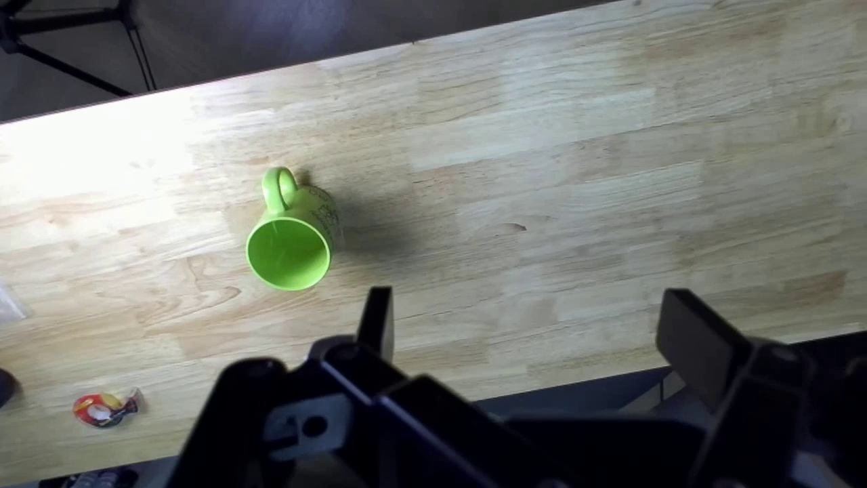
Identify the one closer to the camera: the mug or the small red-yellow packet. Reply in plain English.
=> In the depth comparison of the mug and the small red-yellow packet, the closer one is the mug.
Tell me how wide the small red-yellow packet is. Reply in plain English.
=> A gripper closing on the small red-yellow packet needs an opening of about 4.8 centimetres.
